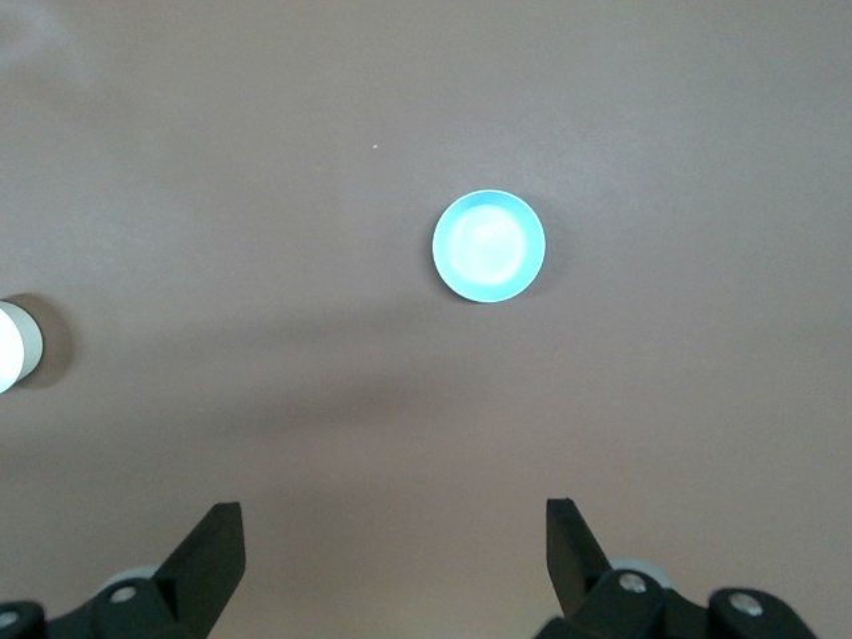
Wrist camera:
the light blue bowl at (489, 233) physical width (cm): 12.5
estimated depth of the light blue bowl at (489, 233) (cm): 58.7
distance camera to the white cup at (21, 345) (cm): 58.0
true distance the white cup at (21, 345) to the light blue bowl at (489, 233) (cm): 54.6
